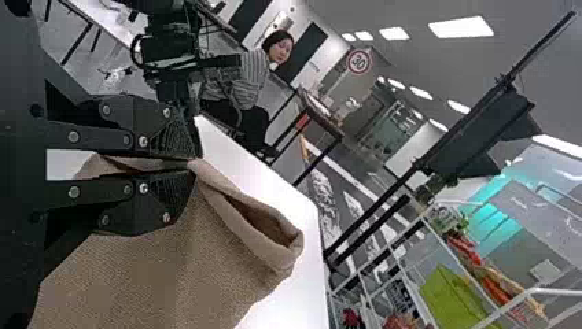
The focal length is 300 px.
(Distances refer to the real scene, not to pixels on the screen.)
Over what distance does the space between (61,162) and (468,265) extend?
1671 millimetres

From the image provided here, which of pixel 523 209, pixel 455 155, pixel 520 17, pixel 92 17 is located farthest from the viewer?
pixel 520 17

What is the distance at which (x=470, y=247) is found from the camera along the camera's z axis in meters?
1.611

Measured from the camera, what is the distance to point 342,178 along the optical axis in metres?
5.629

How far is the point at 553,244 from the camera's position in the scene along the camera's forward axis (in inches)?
55.95

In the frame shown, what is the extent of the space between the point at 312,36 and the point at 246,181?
911.3cm

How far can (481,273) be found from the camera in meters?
1.386

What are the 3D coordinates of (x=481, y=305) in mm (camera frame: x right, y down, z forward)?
(882, 676, 1403)

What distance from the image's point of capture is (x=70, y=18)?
9.352ft

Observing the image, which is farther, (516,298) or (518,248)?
(518,248)

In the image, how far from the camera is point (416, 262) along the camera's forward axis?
2.043 metres

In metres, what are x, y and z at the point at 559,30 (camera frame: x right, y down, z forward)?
(1.580, -0.795, 1.774)

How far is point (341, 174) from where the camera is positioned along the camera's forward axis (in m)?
5.787

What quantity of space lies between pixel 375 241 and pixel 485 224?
197.6cm

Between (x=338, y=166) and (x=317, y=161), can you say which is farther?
(x=338, y=166)

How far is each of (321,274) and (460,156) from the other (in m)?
1.705

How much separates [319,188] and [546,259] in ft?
8.736

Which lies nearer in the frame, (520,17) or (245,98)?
(245,98)

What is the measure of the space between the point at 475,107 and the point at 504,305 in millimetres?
1306

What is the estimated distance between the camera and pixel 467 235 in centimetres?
169.5

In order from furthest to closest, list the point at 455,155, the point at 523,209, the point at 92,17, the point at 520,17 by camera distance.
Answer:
the point at 520,17 > the point at 455,155 > the point at 523,209 > the point at 92,17

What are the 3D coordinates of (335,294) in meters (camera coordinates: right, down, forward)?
(0.281, 0.919, 2.083)

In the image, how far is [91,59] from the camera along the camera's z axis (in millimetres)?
2491
